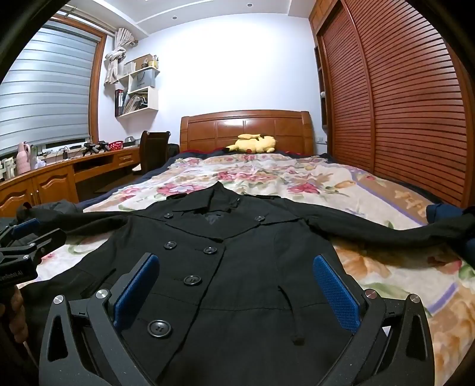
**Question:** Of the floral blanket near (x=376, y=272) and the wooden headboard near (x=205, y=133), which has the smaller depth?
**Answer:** The floral blanket, I think.

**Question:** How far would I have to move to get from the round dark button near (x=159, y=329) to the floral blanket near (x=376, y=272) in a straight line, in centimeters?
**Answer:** ~28.3 centimeters

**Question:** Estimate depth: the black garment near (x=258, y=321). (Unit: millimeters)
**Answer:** I'd estimate 152 millimeters.

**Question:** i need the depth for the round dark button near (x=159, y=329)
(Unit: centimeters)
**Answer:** Maybe 13.5 centimeters.

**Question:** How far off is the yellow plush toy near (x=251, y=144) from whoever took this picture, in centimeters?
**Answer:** The depth is 154.6 centimeters.

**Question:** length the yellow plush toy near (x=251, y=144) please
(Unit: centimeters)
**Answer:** About 33.7 centimeters, I think.

